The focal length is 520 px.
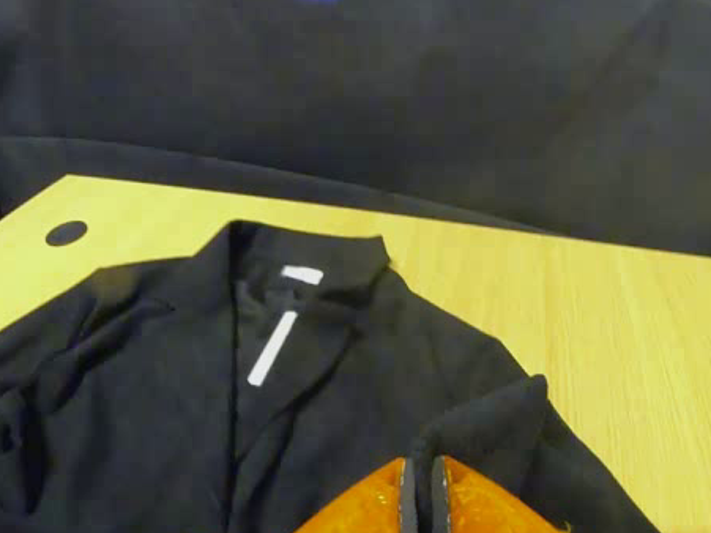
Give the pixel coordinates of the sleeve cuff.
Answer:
(498, 421)

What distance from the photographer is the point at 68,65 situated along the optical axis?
29.32 inches

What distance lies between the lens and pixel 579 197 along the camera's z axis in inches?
23.09

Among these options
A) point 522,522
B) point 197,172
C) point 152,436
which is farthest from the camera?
point 197,172

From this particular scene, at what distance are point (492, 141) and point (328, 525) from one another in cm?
57.2

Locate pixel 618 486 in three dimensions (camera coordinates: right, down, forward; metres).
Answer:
(0.149, 0.143, 0.246)

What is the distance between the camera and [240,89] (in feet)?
2.225

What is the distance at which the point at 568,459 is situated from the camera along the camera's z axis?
0.261 m

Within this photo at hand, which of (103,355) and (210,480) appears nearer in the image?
(210,480)

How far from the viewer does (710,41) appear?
1.376 ft

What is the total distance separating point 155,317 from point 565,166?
1.583 ft

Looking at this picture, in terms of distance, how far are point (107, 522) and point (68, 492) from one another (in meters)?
0.037

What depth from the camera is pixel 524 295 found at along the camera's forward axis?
424 millimetres

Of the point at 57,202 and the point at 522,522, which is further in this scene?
the point at 57,202

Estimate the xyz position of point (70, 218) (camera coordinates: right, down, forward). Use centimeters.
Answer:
(-33.6, -6.6, 54.3)

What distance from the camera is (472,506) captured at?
10.9 cm

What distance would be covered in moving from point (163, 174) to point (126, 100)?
0.156 m

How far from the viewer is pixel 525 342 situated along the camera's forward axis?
37.3 cm
